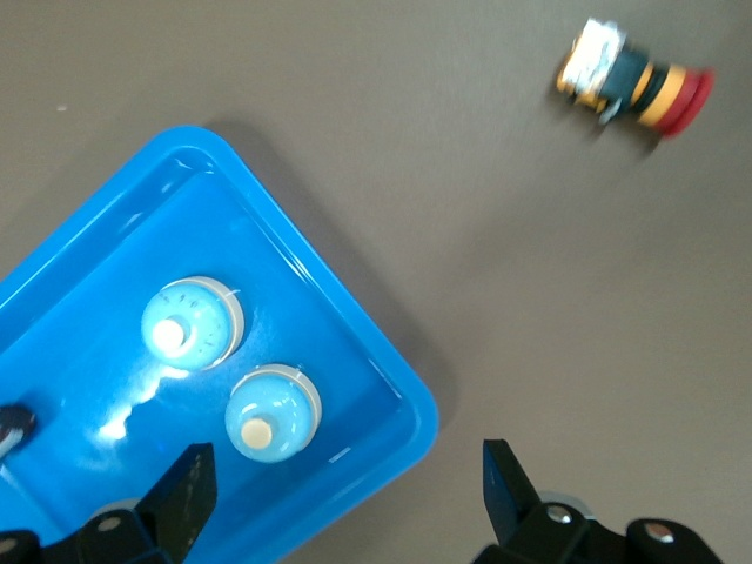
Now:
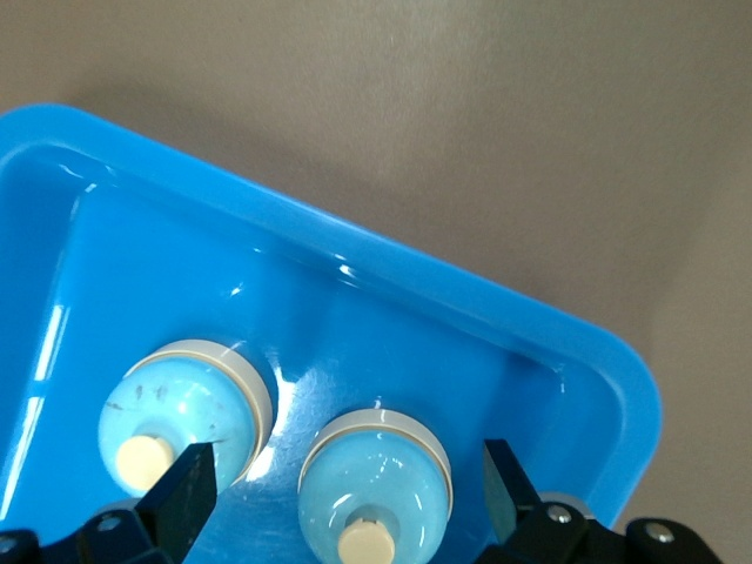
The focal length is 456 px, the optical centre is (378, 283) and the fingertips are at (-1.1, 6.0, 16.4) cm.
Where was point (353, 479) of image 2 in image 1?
[265, 398]
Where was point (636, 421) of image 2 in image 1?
[419, 440]
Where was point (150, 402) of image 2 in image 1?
[185, 306]
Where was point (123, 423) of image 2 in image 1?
[166, 310]
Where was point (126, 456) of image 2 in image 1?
[160, 329]
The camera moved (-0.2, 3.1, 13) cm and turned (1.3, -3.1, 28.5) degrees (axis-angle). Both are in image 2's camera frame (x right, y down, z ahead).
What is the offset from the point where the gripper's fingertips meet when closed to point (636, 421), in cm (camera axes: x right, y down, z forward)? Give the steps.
Match in image 1: (419, 440)
Lens distortion: small
Without the rotation = (419, 440) rotated by (-1.3, 3.1, -28.5) degrees = (517, 407)
Shift in x = 517 - 636 = -119 px
Pixels from centre = 517 - 378 = 139 px
Depth = (focal length · move right - pixels from centre · move ahead) / shift = (456 · (-0.2) - 139 · 13) / (-119) = (-91.2 - 1807) / (-119) = -1898.2 / (-119) = 16.0 cm
Right of the camera = (x - centre x) · depth / focal length = (636 - 378) · 16.0 / 456 = 9.1 cm
Down from the camera = (y - centre y) · depth / focal length = (421 - 283) · 16.0 / 456 = 4.8 cm
Offset = (right, down, depth) - fingertips = (9.1, 4.8, 16.0) - (-1.1, 6.0, 16.4) = (10.2, -1.2, -0.4) cm
Between the fingers? no
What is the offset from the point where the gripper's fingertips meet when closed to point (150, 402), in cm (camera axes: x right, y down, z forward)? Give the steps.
Match in image 1: (185, 306)
Lens distortion: small
Without the rotation = (185, 306) rotated by (-1.3, 3.1, -28.5) degrees = (248, 397)
Shift in x = 248 - 150 = 98 px
Pixels from centre = 248 - 378 = -130 px
Depth = (focal length · move right - pixels from centre · move ahead) / shift = (456 · (-0.2) - (-130) · 13) / 98 = (-91.2 - (-1690)) / 98 = 1598.8 / 98 = 16.3 cm
Right of the camera = (x - centre x) · depth / focal length = (150 - 378) · 16.3 / 456 = -8.2 cm
Down from the camera = (y - centre y) · depth / focal length = (402 - 283) · 16.3 / 456 = 4.3 cm
Offset = (right, down, depth) - fingertips = (-8.2, 4.3, 16.3) - (-1.1, 6.0, 16.4) = (-7.1, -1.7, -0.1) cm
Between the fingers? no
